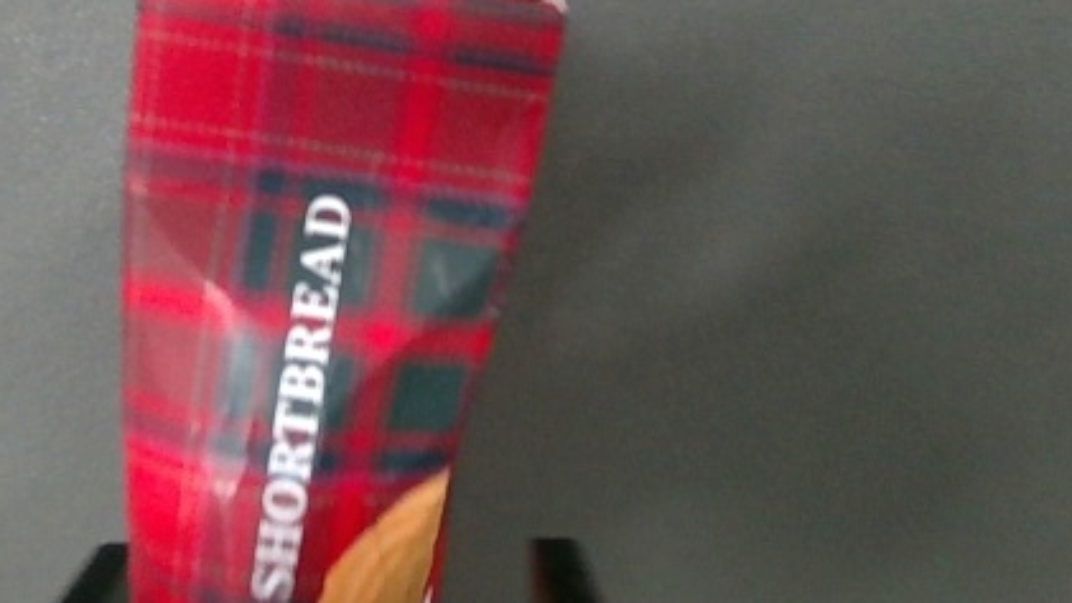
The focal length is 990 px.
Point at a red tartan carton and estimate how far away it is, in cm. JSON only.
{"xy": [334, 265], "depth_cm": 10.6}
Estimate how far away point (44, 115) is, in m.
0.199
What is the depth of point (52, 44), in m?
0.195
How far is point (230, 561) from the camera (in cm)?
11.4
